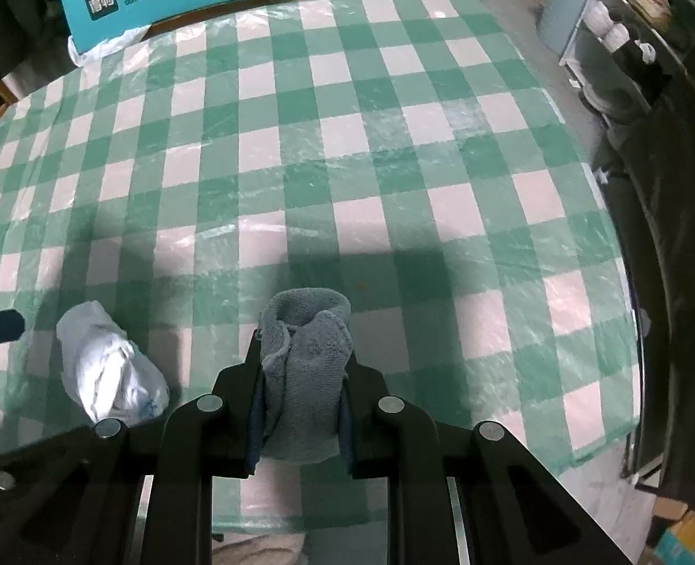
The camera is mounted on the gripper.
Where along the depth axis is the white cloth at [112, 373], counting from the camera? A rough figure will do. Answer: Close to 0.11m.
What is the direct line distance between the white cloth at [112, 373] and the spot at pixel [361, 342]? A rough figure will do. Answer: 0.12m
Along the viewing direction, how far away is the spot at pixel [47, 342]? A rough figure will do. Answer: Approximately 0.17m.
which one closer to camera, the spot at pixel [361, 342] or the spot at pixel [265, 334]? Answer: The spot at pixel [265, 334] is nearer the lens.
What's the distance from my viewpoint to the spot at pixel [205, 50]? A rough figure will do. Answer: That's 0.22m.
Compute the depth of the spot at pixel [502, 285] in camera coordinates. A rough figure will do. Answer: That's 0.18m.
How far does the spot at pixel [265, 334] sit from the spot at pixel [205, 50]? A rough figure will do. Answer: 0.27m
